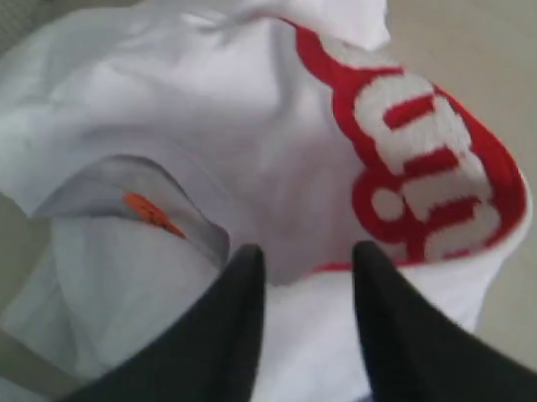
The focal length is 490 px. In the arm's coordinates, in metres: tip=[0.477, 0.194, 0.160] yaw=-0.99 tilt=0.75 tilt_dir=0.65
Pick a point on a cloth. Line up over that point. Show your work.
Cloth: at (293, 142)
Going straight down, the gripper lands at: (321, 304)
Error right in the image ≈ -0.017 m
Error up in the image ≈ 0.094 m
Image right, in the arm's axes = (cos(yaw), sin(yaw)) = (cos(-0.99), sin(-0.99)) = (0.549, -0.836)
Image up, in the arm's axes = (-sin(yaw), cos(yaw)) = (0.836, 0.549)
Move = error right · image right + error up · image up = -0.017 · (0.549, -0.836) + 0.094 · (0.836, 0.549) = (0.069, 0.066) m
New position = tip + move = (0.477, 0.194) + (0.069, 0.066) = (0.546, 0.260) m
Length of the move = √(0.069² + 0.066²) = 0.095 m
Lined up to begin with (within 0.02 m)? 0.095 ≥ 0.02, so no
